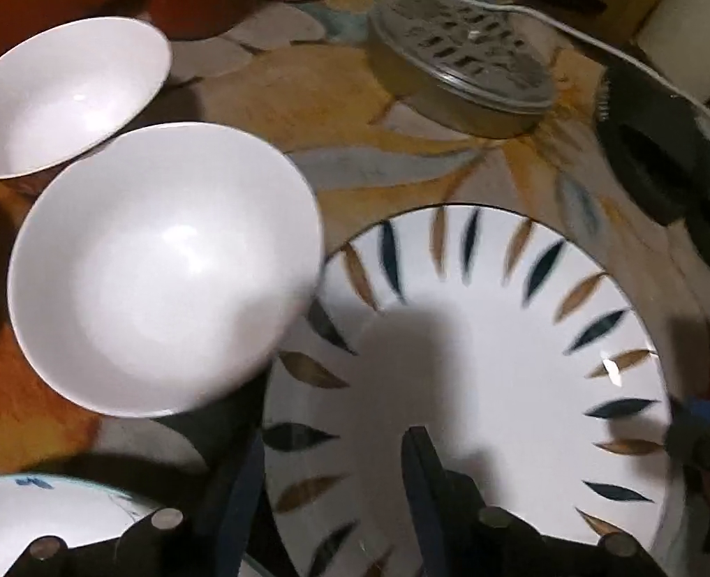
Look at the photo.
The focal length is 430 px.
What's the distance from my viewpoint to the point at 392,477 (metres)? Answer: Measured from the camera, the point at 392,477 is 0.158 m away.
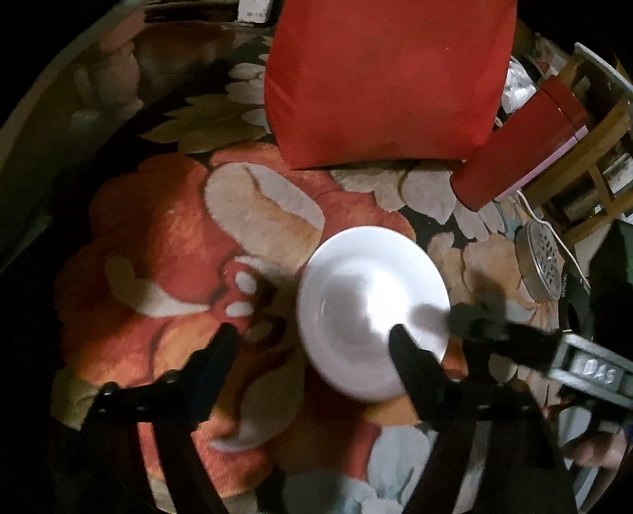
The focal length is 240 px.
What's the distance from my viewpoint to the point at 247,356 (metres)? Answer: Measured from the camera, the point at 247,356 is 0.154 m away.
